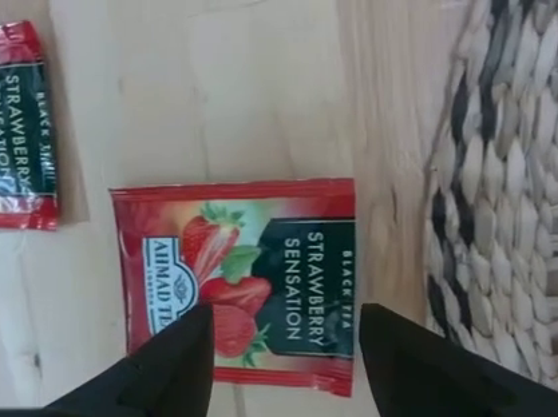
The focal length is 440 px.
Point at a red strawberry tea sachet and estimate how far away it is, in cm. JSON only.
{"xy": [240, 247], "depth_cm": 13.2}
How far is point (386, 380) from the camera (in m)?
0.090
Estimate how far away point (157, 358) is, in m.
0.074
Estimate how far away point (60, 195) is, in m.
0.147
